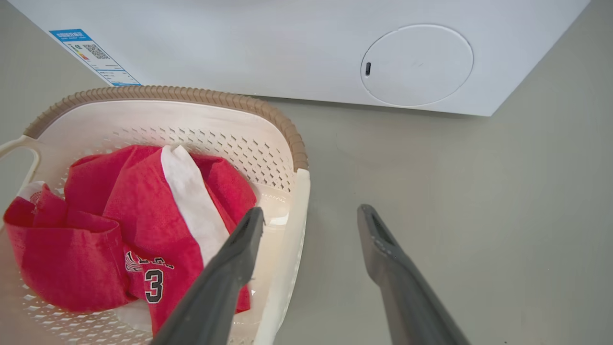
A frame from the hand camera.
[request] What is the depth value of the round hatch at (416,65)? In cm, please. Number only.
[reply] 23
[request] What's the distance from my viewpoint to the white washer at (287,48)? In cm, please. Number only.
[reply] 25
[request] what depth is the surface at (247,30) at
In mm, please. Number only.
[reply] 236
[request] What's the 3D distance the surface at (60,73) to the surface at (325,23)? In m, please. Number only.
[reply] 0.68
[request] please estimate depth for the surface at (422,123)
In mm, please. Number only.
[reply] 315
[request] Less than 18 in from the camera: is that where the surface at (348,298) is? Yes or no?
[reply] yes
